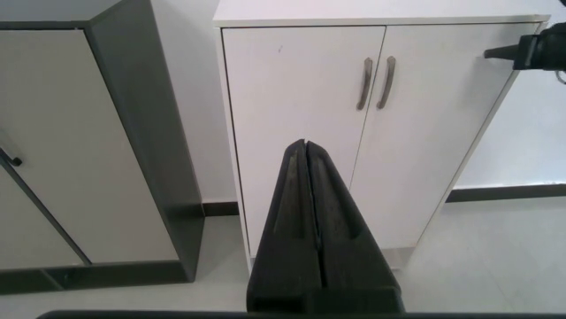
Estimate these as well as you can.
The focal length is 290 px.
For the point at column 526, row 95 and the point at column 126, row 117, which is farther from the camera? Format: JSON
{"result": "point at column 526, row 95"}

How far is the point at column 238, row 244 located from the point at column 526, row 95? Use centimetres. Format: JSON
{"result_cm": 101.0}

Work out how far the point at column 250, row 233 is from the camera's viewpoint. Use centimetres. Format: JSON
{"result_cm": 74.6}

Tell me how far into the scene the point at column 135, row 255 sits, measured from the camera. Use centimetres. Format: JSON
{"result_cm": 78.6}

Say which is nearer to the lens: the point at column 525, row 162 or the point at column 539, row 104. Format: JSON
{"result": "point at column 539, row 104"}

